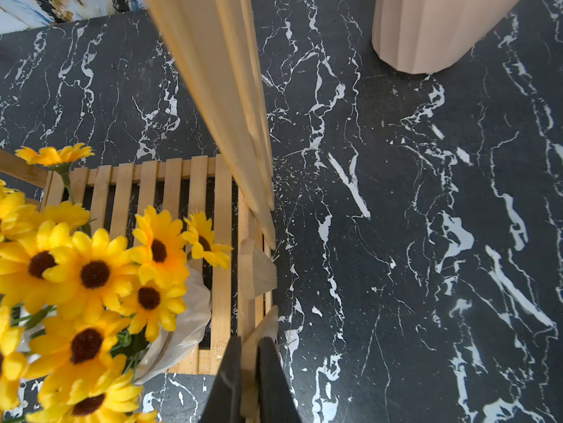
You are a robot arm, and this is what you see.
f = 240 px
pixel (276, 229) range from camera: 0.26 m
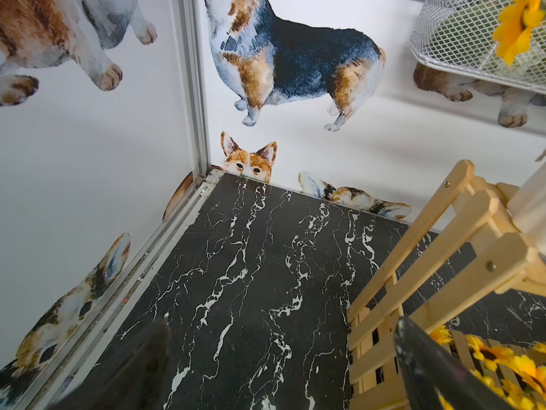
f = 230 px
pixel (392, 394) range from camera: 0.23 m
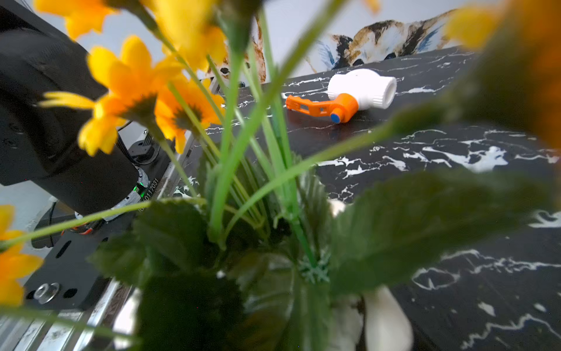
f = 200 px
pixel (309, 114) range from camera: 0.25 m
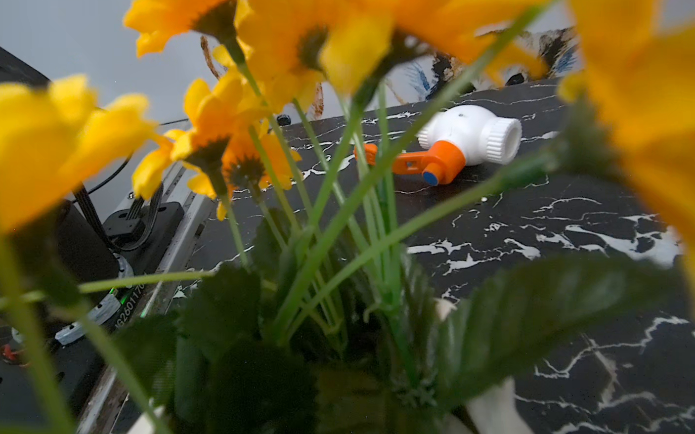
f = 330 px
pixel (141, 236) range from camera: 0.25 m
